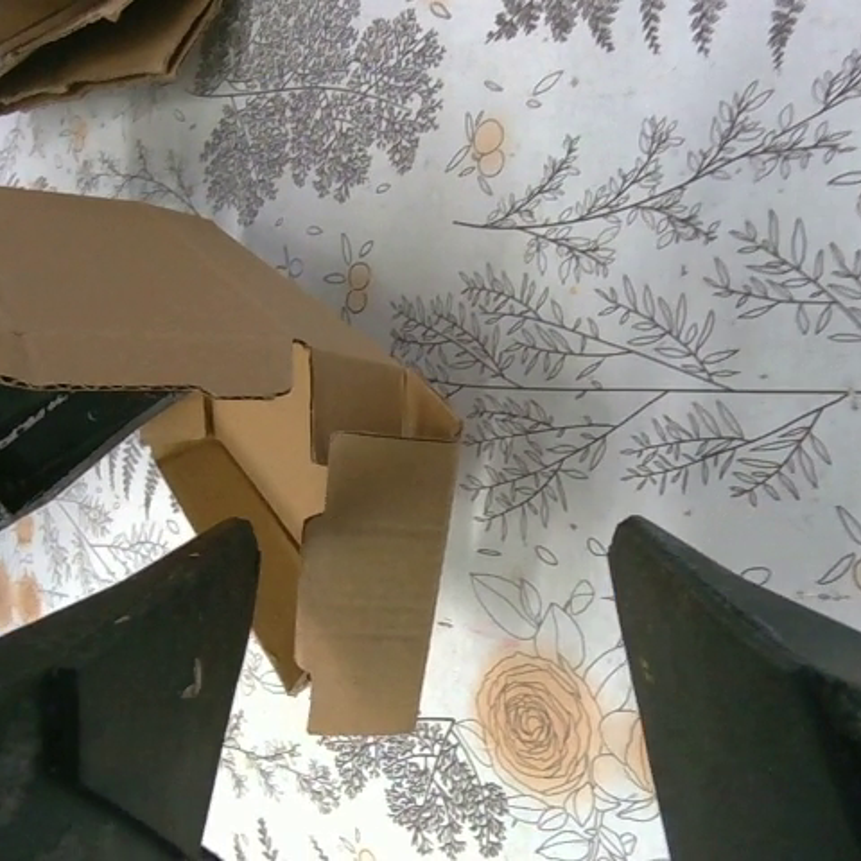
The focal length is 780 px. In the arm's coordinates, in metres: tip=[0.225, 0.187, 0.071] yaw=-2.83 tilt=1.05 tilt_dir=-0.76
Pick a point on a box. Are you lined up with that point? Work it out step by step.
Box: at (31, 287)
Going straight down, the gripper lands at: (443, 533)
Gap right in the picture ≈ -0.048 m
Gap up in the picture ≈ 0.046 m
Picture right, in the arm's axes = (cos(yaw), sin(yaw)) = (cos(-2.83), sin(-2.83)) = (-0.952, -0.307)
Picture up, in the arm's axes = (-sin(yaw), cos(yaw)) = (0.307, -0.952)
Move = gap right × picture right + gap up × picture up = -0.048 × (-0.952, -0.307) + 0.046 × (0.307, -0.952) = (0.060, -0.029) m
New position = tip + move = (0.225, 0.187) + (0.060, -0.029) = (0.285, 0.158) m
Length of the move = √(0.060² + (-0.029)²) = 0.067 m
Lined up (within 0.02 m)? 0.067 ≥ 0.02, so no
